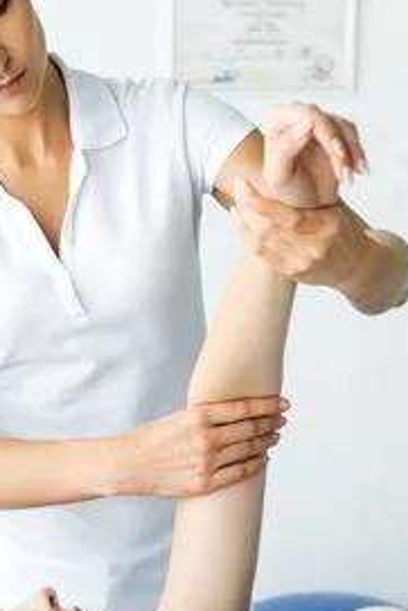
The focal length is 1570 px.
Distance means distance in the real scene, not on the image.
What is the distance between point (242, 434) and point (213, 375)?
82mm

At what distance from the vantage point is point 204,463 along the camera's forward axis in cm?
157

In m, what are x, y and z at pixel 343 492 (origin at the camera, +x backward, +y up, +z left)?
(-2.84, -0.34, -0.25)

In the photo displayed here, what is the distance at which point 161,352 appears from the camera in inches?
70.3

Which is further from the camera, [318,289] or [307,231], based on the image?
[318,289]

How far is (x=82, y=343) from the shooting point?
5.69ft

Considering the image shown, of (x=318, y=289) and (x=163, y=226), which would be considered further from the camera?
(x=318, y=289)

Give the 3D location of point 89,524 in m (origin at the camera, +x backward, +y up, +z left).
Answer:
(-1.84, -0.26, 0.13)

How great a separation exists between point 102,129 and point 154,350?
10.1 inches

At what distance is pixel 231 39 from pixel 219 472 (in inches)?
50.2

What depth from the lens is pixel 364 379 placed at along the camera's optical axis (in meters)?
2.80

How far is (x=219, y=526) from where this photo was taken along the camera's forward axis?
5.39 ft

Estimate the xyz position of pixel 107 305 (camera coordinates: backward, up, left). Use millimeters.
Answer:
(-1730, 0, 107)

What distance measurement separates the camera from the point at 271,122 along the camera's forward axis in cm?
151

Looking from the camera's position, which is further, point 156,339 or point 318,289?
point 318,289

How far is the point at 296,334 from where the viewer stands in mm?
2765

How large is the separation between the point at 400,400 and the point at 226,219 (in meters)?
0.46

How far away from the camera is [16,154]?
1782 millimetres

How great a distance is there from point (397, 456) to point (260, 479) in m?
1.21

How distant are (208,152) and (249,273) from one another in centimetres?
17

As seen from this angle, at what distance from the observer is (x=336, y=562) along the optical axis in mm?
2865
